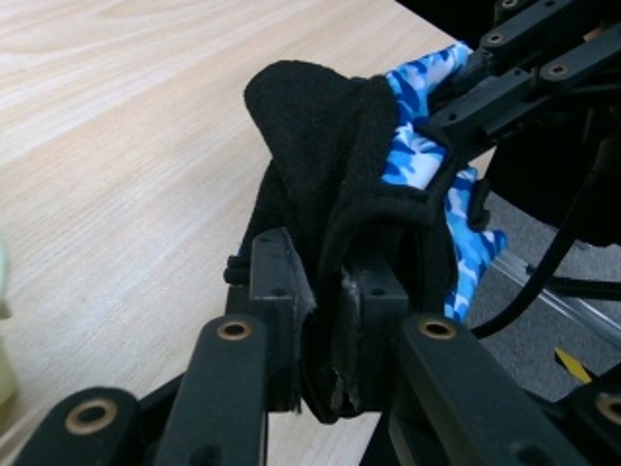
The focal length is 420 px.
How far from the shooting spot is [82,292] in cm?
15.3

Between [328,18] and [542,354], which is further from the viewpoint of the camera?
[542,354]

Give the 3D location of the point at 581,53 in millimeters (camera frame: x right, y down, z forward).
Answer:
(87, -58, 143)

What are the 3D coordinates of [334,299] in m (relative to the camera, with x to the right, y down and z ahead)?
(0.005, 0.014, 0.087)

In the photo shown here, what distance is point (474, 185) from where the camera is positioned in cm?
14.9

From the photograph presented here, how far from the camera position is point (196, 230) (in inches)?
7.45

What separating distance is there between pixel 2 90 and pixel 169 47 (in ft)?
0.339

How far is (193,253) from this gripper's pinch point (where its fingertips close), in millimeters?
86

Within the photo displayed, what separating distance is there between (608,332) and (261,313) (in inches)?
60.25

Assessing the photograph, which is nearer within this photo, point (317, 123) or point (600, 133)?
point (317, 123)

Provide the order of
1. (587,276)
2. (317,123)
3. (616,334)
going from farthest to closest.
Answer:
(587,276) > (616,334) > (317,123)

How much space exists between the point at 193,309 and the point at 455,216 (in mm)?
105

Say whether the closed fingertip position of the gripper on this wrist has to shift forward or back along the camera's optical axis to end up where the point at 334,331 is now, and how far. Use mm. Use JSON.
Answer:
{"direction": "back", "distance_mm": 25}

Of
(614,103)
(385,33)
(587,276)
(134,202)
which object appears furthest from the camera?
(587,276)

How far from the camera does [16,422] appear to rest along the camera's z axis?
12.2 cm

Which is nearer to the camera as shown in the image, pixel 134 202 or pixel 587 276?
pixel 134 202

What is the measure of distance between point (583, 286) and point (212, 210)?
134.8 centimetres

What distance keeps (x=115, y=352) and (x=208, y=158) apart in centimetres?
11.1

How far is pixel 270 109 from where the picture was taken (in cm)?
10.7

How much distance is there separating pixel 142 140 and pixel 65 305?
0.312 feet

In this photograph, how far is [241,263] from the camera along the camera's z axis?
0.322 ft

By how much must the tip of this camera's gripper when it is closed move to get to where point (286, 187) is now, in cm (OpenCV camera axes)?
(-0.7, -1.7, -1.4)

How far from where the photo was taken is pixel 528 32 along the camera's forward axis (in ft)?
0.523

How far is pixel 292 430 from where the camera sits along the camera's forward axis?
15.5 cm

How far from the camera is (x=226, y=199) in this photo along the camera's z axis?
0.206 m

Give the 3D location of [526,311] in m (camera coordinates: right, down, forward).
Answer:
(0.608, 0.222, 1.241)

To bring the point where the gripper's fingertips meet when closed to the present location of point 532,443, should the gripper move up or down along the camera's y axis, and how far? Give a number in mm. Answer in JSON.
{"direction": "down", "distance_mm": 17}
